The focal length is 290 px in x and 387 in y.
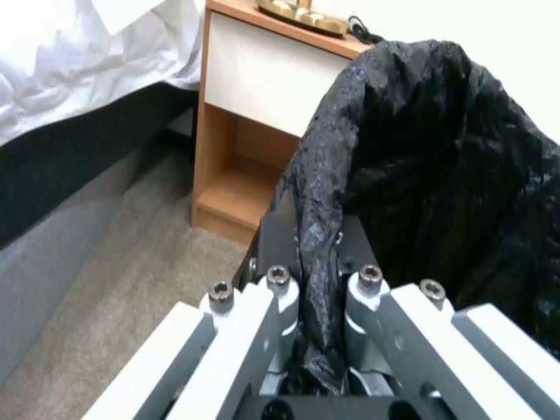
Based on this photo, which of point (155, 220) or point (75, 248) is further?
point (155, 220)

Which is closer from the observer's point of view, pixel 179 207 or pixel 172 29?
pixel 172 29

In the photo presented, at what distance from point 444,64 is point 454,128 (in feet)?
0.130

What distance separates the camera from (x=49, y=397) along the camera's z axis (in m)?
0.441

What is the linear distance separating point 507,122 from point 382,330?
0.163m

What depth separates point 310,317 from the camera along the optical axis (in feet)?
0.291

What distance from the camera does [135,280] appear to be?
2.062 ft

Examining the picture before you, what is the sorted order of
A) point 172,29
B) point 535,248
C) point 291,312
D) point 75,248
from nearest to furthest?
point 291,312 < point 535,248 < point 172,29 < point 75,248

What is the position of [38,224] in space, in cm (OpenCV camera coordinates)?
(-37.9, 2.0, 43.4)

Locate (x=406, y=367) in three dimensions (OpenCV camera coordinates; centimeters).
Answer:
(3.2, 3.1, 7.2)

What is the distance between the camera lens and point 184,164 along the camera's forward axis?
100.0 cm

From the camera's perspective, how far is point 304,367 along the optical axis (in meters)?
0.085

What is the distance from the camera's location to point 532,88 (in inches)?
31.73

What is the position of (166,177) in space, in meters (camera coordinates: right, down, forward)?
(-0.375, -0.075, 0.922)

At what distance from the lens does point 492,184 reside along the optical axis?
196 mm

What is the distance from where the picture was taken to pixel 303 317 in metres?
0.091

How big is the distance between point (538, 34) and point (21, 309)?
1242mm

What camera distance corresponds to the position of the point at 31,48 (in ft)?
0.957

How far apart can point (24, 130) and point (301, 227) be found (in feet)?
1.286

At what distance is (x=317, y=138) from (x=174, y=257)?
25.67 inches

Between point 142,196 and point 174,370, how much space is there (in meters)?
0.856

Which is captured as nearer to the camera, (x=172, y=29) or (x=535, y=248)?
(x=535, y=248)

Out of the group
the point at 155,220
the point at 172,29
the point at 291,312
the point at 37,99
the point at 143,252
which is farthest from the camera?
the point at 155,220
